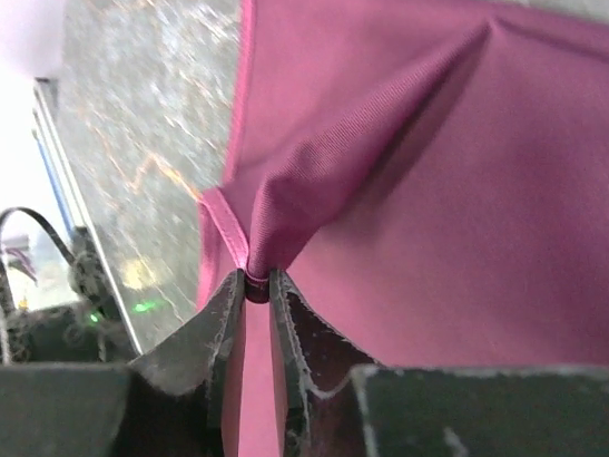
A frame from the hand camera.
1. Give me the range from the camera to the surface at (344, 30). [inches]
About 6.0 inches.
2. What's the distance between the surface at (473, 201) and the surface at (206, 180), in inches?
About 5.9 inches.
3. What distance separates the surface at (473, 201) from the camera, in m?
About 0.126 metres.
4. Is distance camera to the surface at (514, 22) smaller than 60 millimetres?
Nope.
